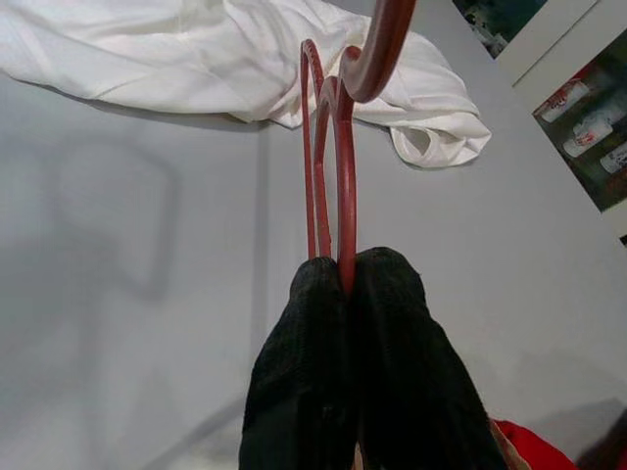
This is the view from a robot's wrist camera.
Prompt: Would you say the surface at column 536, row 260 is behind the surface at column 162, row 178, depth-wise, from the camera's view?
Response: Yes

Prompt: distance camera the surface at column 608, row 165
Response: It's about 89.9 cm away.

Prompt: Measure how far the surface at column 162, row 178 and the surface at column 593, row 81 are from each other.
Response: 97.1 cm

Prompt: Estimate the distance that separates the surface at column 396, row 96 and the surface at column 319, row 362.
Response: They're about 32.3 cm apart.

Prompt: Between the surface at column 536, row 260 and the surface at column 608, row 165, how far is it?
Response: Around 74.3 cm.

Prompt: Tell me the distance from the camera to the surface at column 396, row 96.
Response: Roughly 34.4 cm from the viewpoint.

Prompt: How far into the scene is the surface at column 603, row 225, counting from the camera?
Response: 46.1 cm.

